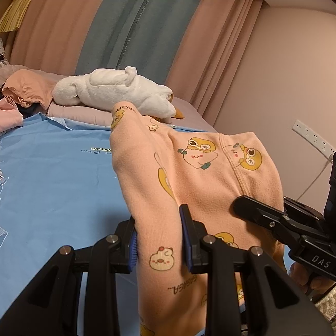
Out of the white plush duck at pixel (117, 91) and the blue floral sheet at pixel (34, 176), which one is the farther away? The white plush duck.
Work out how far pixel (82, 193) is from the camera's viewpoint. 33.9 centimetres.
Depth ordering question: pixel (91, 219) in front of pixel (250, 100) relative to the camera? Yes.
